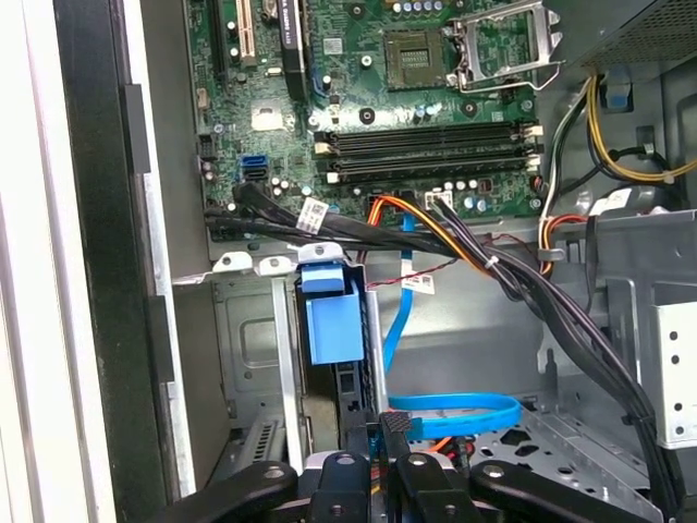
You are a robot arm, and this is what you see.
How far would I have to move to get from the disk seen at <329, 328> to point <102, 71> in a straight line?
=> Approx. 12.2 cm.
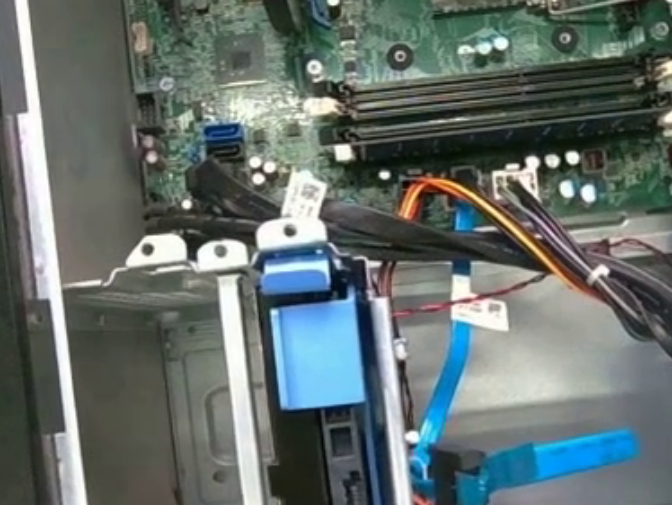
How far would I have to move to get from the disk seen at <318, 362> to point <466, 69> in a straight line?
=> Approx. 19.5 cm.
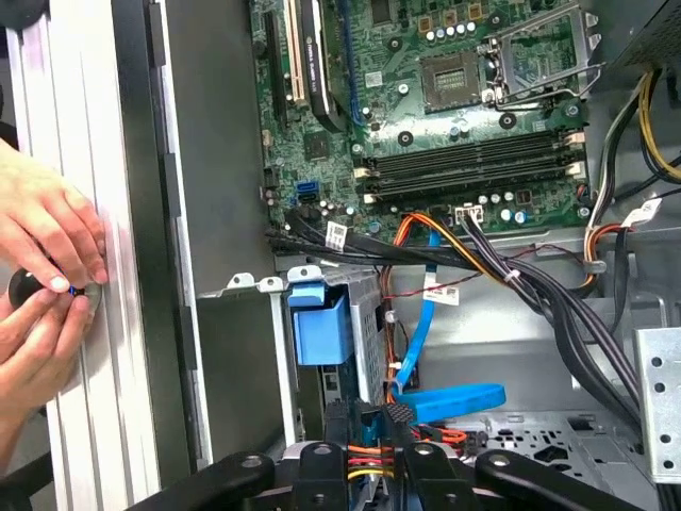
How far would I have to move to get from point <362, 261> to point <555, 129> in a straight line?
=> Approx. 16.4 cm.
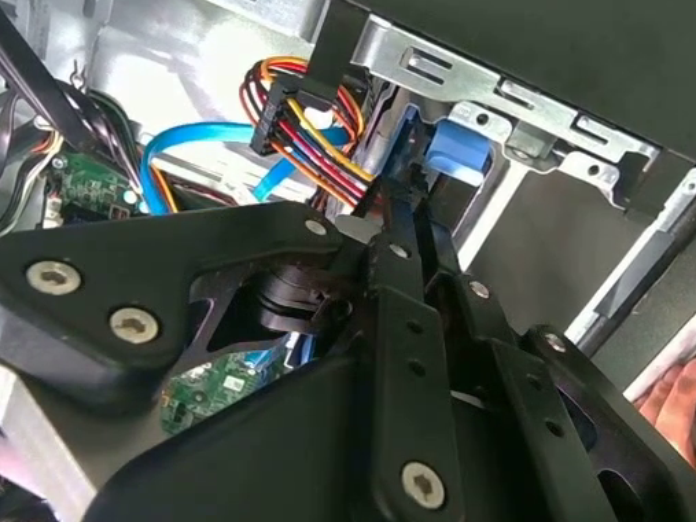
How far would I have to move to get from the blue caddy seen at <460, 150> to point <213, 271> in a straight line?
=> Approx. 8.6 cm.
